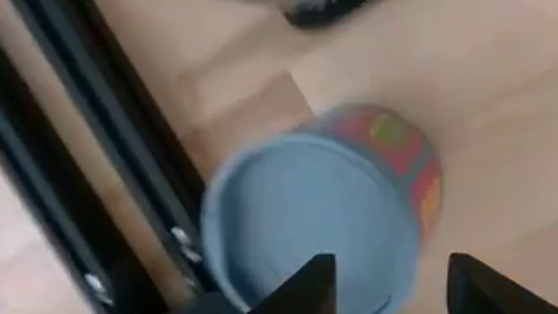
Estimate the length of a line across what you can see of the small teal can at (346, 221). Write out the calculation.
Physical size ≈ 5.9 cm
Edges: (217, 176), (420, 247)
Size in pixels = √((420 - 217)² + (247 - 176)²) = 215 px
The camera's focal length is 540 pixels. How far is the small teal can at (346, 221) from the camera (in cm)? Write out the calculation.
Distance from the camera = focal length · physical size / size in pixels = 540 · 5.9 / 215 = 14.8 cm
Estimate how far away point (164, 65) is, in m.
0.213
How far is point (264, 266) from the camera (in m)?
0.160
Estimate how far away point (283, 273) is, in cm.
15.9
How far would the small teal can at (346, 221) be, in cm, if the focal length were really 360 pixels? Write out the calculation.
Distance from the camera = focal length · physical size / size in pixels = 360 · 5.9 / 215 = 9.9 cm
